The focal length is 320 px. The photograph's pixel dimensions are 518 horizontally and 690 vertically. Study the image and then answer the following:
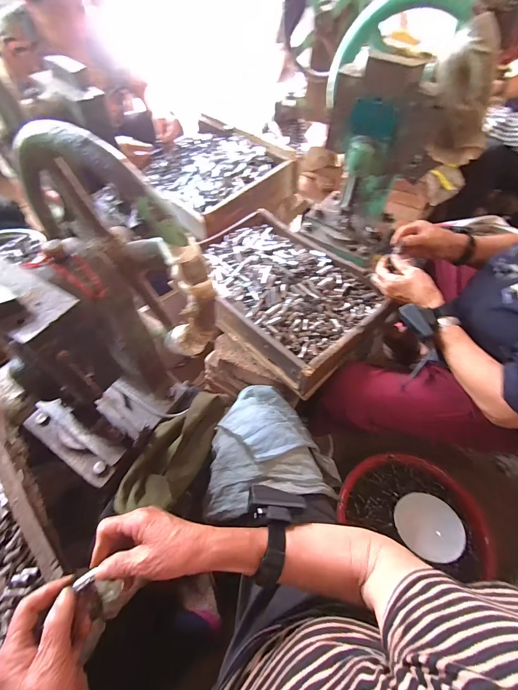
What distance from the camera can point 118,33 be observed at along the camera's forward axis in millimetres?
1849

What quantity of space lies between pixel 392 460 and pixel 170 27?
2.735 m

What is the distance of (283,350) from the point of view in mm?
597

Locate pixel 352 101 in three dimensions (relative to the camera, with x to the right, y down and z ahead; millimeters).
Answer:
(195, -505, 659)

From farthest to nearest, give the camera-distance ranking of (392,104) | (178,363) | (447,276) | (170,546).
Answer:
1. (178,363)
2. (447,276)
3. (392,104)
4. (170,546)

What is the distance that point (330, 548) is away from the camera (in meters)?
0.369

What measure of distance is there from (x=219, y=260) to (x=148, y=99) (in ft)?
7.015

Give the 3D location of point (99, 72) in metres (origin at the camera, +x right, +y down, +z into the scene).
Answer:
(-0.549, -0.935, 1.091)

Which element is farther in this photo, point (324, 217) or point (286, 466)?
point (324, 217)

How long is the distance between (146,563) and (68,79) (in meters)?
0.916

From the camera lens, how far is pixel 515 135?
1.056 meters

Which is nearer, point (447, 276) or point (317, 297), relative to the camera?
point (317, 297)

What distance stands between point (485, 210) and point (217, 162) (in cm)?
117.2

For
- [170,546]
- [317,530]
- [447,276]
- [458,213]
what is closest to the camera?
[170,546]

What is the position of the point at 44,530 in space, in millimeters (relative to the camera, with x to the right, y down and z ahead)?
(-305, 264, 453)

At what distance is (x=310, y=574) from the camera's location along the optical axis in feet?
1.157

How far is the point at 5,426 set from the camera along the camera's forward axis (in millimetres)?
550

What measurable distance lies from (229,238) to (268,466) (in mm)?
564

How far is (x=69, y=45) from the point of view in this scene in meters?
0.975

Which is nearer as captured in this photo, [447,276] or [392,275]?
[392,275]

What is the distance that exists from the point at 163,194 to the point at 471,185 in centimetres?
128.3

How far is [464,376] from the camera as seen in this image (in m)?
0.547

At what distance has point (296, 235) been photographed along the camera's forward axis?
0.841m
